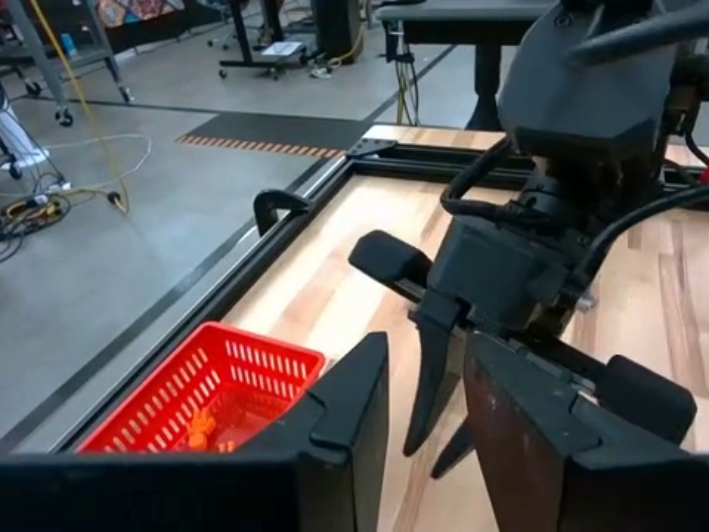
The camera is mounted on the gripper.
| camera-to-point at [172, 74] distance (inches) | 180 |
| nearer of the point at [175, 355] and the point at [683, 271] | point at [175, 355] |
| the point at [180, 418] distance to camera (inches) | 14 |
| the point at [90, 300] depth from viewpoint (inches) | 78 |
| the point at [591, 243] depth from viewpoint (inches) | 9 |
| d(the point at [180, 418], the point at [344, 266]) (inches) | 9 |
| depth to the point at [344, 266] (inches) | 20 |
